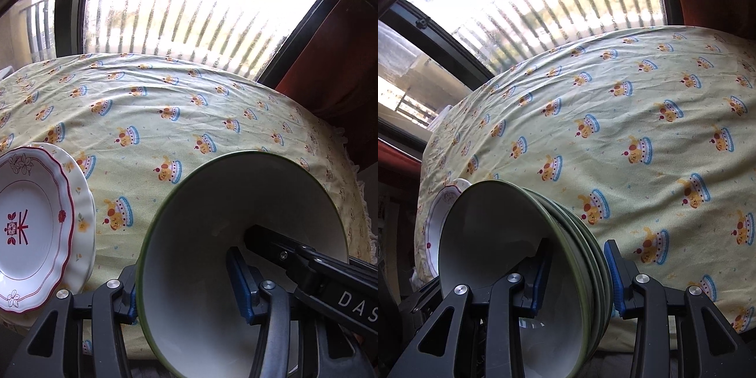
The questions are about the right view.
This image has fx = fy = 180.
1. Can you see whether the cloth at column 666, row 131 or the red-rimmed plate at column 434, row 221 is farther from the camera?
The red-rimmed plate.
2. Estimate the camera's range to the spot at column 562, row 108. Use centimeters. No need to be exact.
Approx. 27cm.
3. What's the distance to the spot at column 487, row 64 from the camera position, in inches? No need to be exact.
Approx. 22in.
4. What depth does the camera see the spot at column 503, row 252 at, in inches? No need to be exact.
Approx. 5in.
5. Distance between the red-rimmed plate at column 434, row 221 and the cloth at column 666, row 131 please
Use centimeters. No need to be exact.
Approx. 42cm.
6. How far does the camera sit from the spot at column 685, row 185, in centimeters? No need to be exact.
Approx. 16cm.
